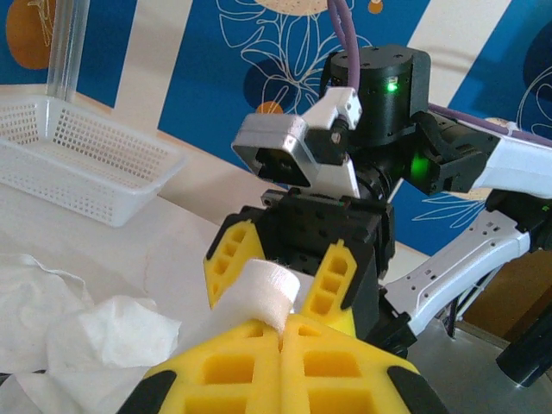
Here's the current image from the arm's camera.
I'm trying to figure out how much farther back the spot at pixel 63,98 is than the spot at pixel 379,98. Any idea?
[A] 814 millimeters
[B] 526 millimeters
[B]

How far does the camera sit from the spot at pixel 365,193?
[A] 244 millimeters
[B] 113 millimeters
[A]

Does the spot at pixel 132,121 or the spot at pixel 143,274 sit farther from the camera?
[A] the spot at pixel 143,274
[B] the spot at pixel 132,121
[B]

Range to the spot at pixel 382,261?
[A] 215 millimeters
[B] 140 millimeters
[A]

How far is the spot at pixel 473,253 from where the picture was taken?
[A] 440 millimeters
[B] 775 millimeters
[A]

